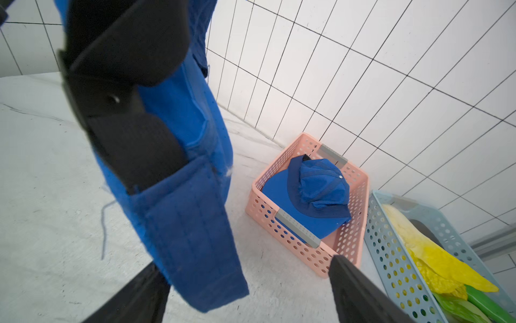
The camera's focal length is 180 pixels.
If something struck the light-blue perforated basket at (409, 293) on its right as seen in the photo, would the light-blue perforated basket at (409, 293) move toward the middle or the edge of the frame? Answer: the middle
To centre the light-blue perforated basket at (409, 293) in the photo, should the light-blue perforated basket at (409, 293) be slid left or right, as seen from the camera? Answer: left
